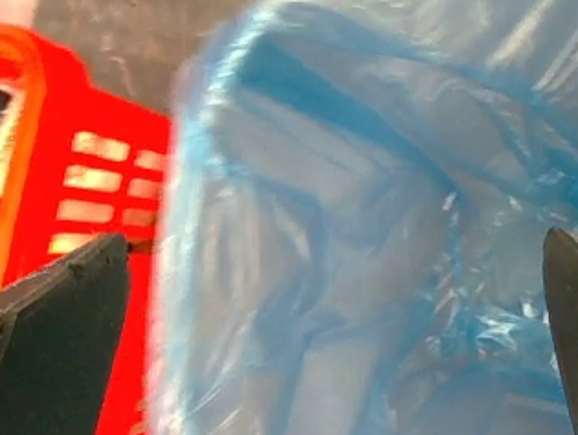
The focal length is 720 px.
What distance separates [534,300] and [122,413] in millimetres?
230

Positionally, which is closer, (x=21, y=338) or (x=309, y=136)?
(x=21, y=338)

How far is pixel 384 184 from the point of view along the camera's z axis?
29.0 centimetres

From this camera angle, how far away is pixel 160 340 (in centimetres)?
20.8

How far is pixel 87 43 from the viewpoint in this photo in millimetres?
596

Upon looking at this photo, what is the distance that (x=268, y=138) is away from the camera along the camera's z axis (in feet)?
0.726

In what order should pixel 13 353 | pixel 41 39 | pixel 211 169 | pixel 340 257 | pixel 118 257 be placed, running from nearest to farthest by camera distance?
pixel 13 353 < pixel 118 257 < pixel 211 169 < pixel 340 257 < pixel 41 39

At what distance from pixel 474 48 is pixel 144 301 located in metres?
0.243

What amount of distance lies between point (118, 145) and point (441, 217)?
0.513 feet

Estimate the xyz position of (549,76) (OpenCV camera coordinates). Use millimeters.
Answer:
(89, -48, 238)

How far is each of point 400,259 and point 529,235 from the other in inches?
3.06

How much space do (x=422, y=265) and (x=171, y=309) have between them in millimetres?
148

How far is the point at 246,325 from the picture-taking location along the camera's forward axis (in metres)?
0.213

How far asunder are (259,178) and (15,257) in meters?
0.124

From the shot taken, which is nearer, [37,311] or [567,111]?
[37,311]

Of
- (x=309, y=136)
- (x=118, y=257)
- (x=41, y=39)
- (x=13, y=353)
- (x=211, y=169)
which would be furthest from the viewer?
(x=41, y=39)

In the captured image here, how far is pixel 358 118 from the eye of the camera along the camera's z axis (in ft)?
0.824

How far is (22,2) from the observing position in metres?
0.637

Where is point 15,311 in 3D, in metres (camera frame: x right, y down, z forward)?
(-0.038, 0.013, 0.104)

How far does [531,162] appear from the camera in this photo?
286mm

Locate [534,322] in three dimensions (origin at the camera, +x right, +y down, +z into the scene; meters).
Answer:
(0.113, 0.048, 0.326)

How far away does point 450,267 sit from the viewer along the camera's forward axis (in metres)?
0.338

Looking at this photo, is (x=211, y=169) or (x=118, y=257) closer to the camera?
(x=118, y=257)
